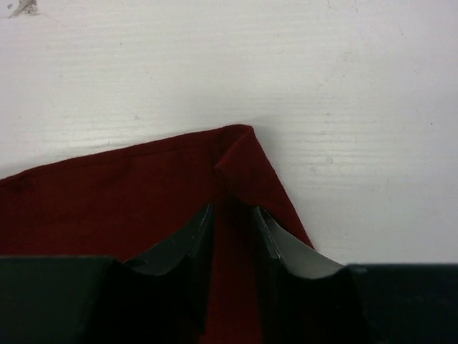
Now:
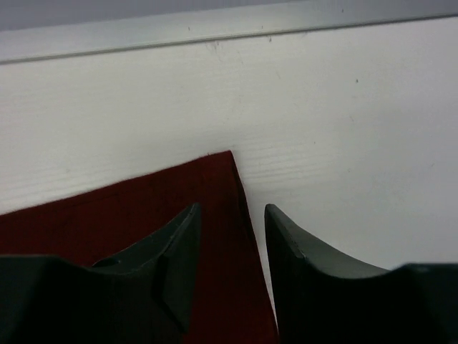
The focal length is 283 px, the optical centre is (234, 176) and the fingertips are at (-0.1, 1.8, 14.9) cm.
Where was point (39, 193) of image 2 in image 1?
[107, 138]
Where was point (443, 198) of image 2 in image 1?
out of view
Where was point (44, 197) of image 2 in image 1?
[111, 143]
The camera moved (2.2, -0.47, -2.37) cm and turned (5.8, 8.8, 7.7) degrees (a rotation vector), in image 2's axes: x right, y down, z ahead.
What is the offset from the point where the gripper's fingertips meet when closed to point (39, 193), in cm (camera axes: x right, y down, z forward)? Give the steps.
Match in image 1: (107, 138)
Lens distortion: small
Corrected for the turn = (107, 138) rotated by (-5.8, -8.8, -7.7) degrees = (49, 187)
Shift in x = 49 − 39 = 10 px
Pixels from centre = 49 − 234 = -185 px
Depth = (focal length × move right − pixels from centre × move ahead) ÷ shift = (283 × 2.2 − (-185) × (-2.37)) ÷ 10 = (622.6 − 438.45) ÷ 10 = 184.15 ÷ 10 = 18.4 cm
Right of the camera ≈ -12.9 cm
Down from the camera ≈ 1.1 cm
From the fingertips = (right, down, depth) − fingertips = (-12.9, 1.1, 18.4) − (-0.1, 1.8, 14.9) = (-12.8, -0.7, 3.5) cm
If I closed now, would that point be between the fingertips? no
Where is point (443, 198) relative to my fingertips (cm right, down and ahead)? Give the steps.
Match in image 1: out of view, so can't triangulate
Depth ≈ 19.5 cm
Right of the camera ≈ 14.6 cm
Down from the camera ≈ 1.6 cm
From the fingertips = (right, down, depth) − fingertips = (14.6, 1.6, 19.5) − (-0.1, 1.8, 14.9) = (14.7, -0.2, 4.6) cm
If I closed now, would that point be between the fingertips? no
